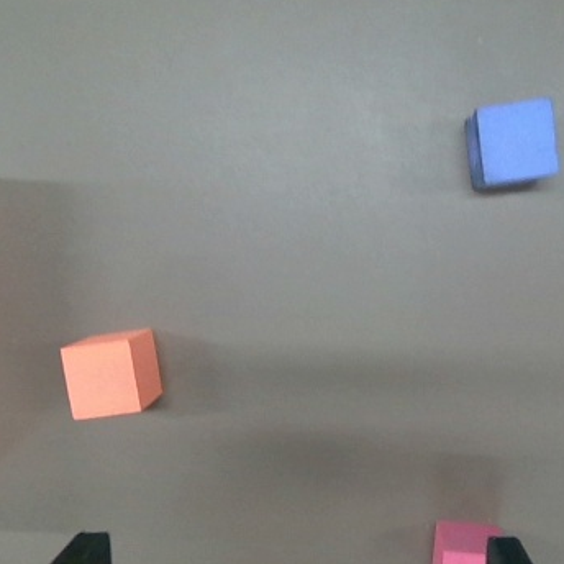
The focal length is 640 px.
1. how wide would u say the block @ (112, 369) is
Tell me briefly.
In reality, the block @ (112, 369) is 0.077 m wide.
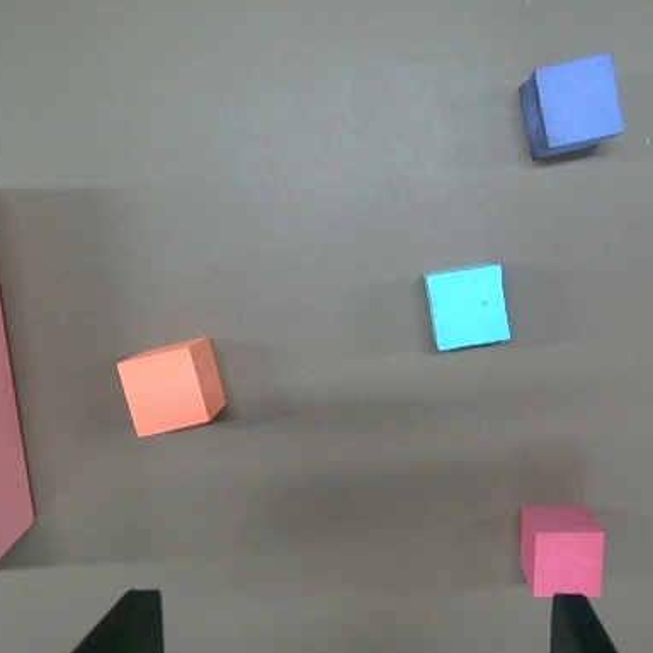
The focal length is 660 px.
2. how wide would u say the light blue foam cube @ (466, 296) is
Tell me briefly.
In reality, the light blue foam cube @ (466, 296) is 0.057 m wide.
